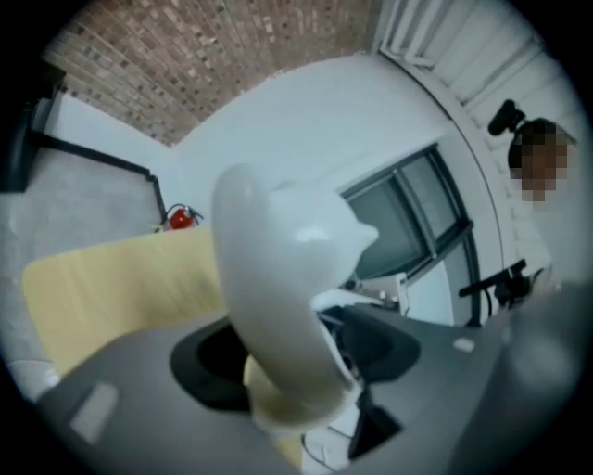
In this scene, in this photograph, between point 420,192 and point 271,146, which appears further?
point 420,192

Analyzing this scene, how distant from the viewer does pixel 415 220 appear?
0.998 metres

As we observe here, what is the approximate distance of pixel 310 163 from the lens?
792mm

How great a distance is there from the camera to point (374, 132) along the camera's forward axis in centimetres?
73.9

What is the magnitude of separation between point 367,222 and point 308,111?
94.9 cm

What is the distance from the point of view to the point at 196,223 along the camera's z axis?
31.54 inches

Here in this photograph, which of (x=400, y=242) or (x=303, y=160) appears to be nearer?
(x=303, y=160)

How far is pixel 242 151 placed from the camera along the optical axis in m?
0.829

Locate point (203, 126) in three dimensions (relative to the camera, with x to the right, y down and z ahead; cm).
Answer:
(-79.5, -92.6, 85.8)

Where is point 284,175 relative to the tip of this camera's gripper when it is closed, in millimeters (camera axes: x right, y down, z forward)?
(-89, -426, 700)

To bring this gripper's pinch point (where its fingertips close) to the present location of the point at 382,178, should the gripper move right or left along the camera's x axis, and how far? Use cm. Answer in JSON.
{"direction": "right", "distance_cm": 67.5}

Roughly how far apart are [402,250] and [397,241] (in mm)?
95

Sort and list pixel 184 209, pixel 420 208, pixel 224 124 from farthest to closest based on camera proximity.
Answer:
pixel 420 208, pixel 224 124, pixel 184 209

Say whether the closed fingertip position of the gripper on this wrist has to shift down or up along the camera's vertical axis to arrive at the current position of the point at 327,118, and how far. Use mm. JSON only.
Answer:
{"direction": "up", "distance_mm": 855}

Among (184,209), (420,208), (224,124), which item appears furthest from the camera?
(420,208)

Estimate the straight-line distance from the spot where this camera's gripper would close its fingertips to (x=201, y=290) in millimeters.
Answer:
293

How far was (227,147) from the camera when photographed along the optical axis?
839mm

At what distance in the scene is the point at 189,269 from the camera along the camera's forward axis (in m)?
0.272

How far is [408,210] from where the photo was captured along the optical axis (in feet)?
3.412

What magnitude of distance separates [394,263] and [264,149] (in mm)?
1351

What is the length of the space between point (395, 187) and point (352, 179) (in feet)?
1.963

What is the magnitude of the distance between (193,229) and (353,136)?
99.6cm

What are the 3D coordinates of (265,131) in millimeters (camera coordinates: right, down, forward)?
(-223, -721, 810)

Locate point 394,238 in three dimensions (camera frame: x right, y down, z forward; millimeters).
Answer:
(824, 18, 1065)

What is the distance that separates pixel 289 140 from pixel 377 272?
1218mm

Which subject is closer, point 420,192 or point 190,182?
point 190,182

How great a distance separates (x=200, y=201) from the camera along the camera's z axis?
0.873m
